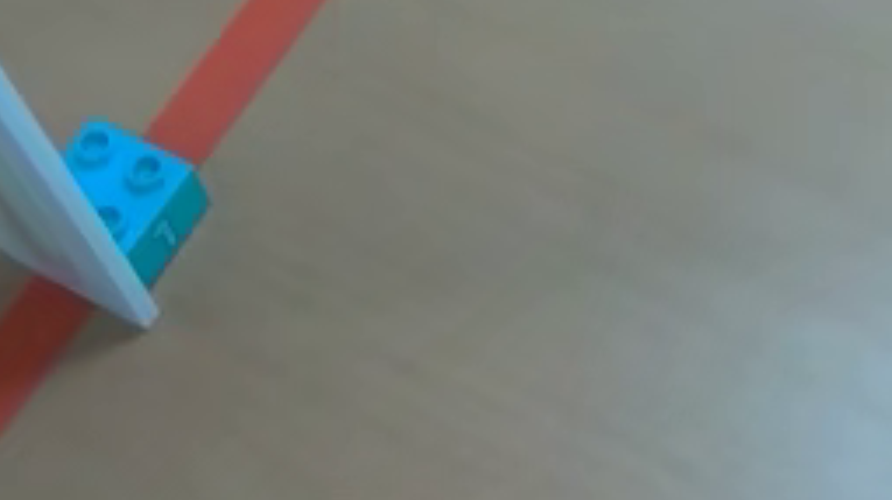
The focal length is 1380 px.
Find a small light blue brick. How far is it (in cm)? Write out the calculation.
Pixel: (148, 194)
Endpoints: (96, 121), (180, 241)
Size in pixels = √((180 − 96)² + (241 − 121)²) = 146 px
Actual size ≈ 3.8 cm
Depth = focal length × actual size ÷ size in pixels = 1380 × 3.8 ÷ 146 = 35.9 cm
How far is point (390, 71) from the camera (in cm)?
38.2
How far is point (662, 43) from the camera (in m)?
0.38
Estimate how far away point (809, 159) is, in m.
0.36
